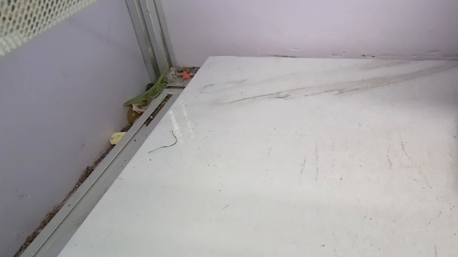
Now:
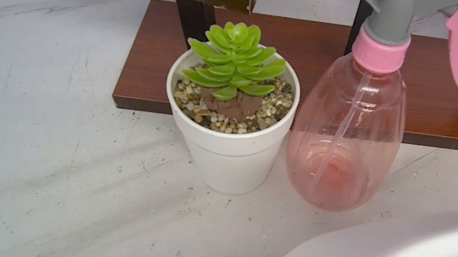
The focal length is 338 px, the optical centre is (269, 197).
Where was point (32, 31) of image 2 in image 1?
[328, 112]
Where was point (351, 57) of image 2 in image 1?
out of view
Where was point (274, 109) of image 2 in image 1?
out of view
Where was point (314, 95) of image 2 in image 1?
out of view
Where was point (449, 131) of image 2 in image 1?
out of view
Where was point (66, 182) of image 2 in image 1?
out of view
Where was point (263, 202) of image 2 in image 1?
out of view
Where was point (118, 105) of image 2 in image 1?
out of view
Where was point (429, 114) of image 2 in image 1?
out of view
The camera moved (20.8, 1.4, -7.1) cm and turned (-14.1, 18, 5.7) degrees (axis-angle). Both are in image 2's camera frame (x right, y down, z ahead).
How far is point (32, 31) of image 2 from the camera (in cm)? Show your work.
Match in image 1: (328, 112)
Lens distortion: small, but non-square pixels can throw off triangulation
Estimated depth ≈ 37.5 cm
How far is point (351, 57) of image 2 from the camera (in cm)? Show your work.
Match in image 1: out of view, so can't triangulate
Estimated depth ≈ 21.8 cm
